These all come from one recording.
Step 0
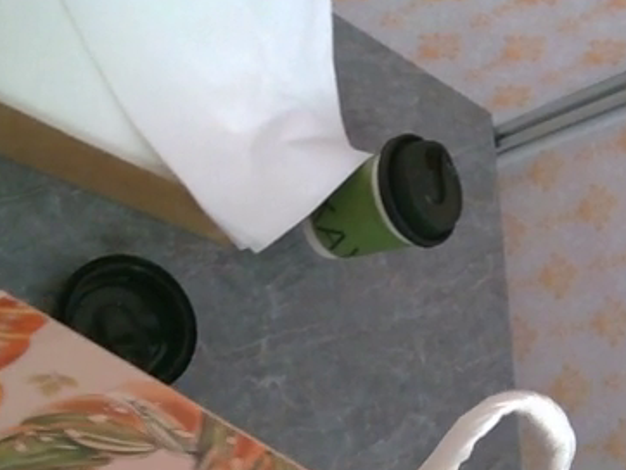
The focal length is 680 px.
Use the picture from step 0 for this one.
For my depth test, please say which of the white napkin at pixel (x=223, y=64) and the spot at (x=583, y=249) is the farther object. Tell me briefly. The farther one is the spot at (x=583, y=249).
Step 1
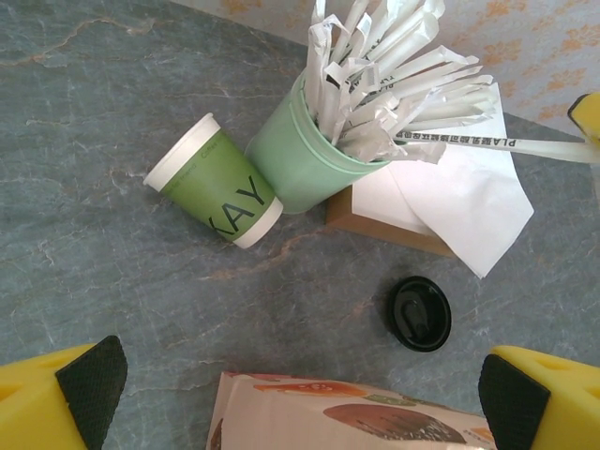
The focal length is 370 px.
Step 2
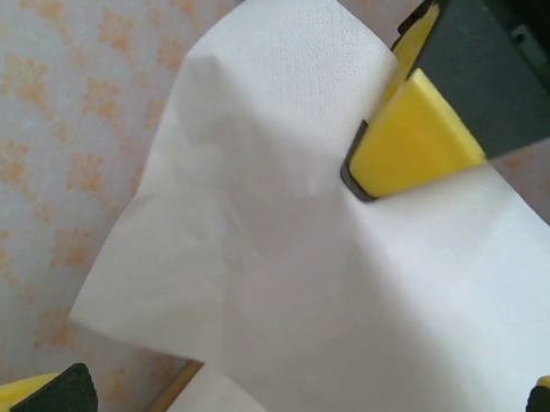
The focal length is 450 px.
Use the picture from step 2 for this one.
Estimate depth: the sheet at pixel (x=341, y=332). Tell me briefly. 17.4 centimetres from the camera.
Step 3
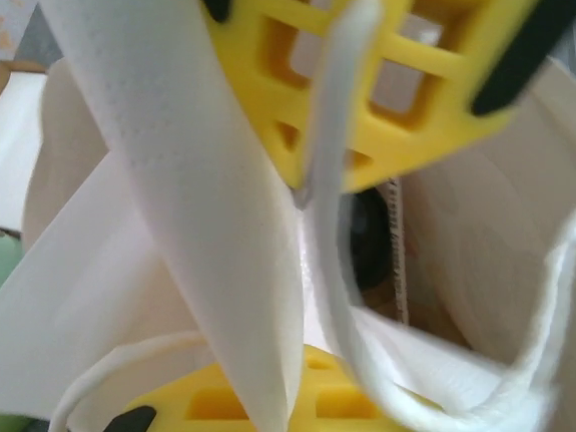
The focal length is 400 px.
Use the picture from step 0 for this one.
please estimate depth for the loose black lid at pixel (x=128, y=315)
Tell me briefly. Roughly 45.1 centimetres from the viewpoint.
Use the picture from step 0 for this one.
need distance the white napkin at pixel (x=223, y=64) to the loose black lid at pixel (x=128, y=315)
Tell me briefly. 19.2 centimetres
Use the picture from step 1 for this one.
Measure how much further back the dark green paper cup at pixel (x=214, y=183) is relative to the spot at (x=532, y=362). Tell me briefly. My estimate is 23.9 centimetres.
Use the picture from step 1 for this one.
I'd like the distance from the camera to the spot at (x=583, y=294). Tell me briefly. Approximately 62.3 centimetres.
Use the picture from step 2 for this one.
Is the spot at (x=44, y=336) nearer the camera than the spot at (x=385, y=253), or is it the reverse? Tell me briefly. The spot at (x=385, y=253) is nearer the lens.
